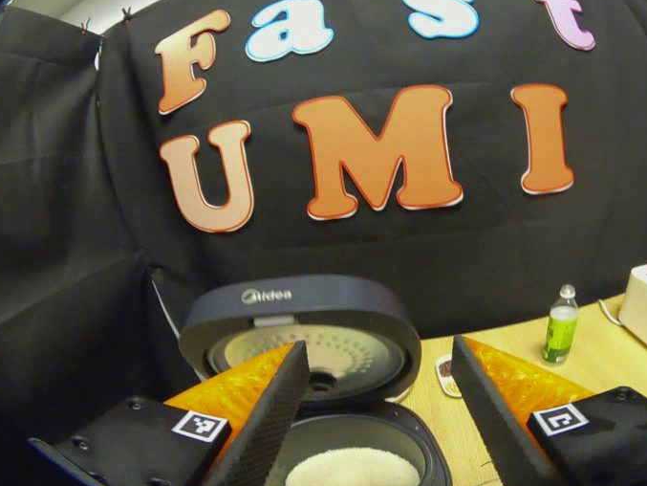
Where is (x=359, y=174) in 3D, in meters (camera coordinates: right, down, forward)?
(0.082, -0.178, 0.681)

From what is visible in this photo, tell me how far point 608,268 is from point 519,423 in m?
0.887

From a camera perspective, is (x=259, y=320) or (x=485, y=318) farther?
(x=485, y=318)

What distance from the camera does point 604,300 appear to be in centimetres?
57.8

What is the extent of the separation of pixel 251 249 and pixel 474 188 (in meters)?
0.599

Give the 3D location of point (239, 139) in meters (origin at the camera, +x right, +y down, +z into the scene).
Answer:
(-0.229, -0.301, 0.741)

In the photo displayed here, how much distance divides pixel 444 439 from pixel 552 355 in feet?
0.955

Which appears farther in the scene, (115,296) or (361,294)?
(115,296)

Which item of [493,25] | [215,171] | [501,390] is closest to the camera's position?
[501,390]

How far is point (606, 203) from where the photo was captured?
0.532m

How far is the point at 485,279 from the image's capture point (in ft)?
2.222

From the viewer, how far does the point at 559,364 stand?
0.443 metres

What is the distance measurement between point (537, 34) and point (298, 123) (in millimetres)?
686

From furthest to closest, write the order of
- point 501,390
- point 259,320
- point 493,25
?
1. point 493,25
2. point 259,320
3. point 501,390

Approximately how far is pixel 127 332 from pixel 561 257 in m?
1.304

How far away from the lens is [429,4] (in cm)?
50.8

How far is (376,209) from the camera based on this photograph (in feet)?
2.291

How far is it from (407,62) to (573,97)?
442 millimetres

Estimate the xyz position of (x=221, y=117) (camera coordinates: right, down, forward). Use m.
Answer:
(-0.291, -0.377, 0.738)

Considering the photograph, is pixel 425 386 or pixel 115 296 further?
pixel 115 296

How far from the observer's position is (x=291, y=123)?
2.274ft

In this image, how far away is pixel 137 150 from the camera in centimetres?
84.1

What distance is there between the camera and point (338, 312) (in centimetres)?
20.2
